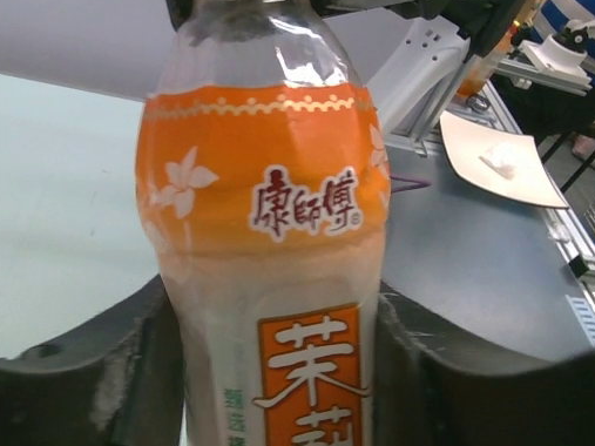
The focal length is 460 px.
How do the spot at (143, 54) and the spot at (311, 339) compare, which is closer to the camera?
The spot at (311, 339)

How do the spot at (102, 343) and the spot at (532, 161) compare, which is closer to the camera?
The spot at (102, 343)

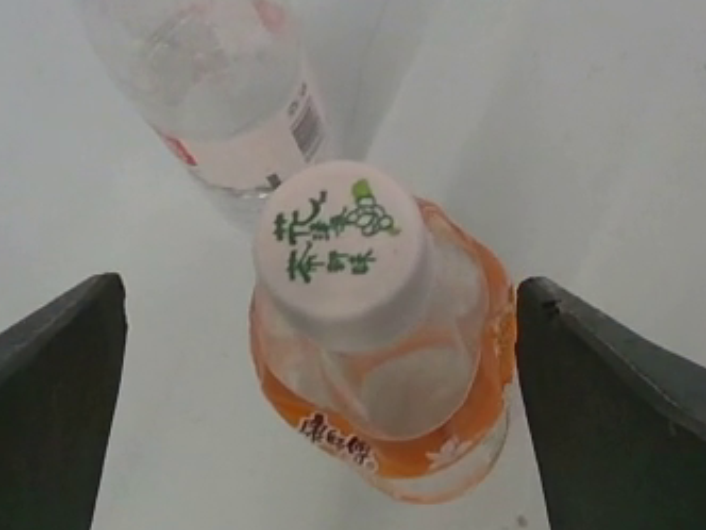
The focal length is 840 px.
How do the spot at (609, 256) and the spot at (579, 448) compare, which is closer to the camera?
The spot at (579, 448)

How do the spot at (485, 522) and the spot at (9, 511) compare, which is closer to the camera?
The spot at (9, 511)

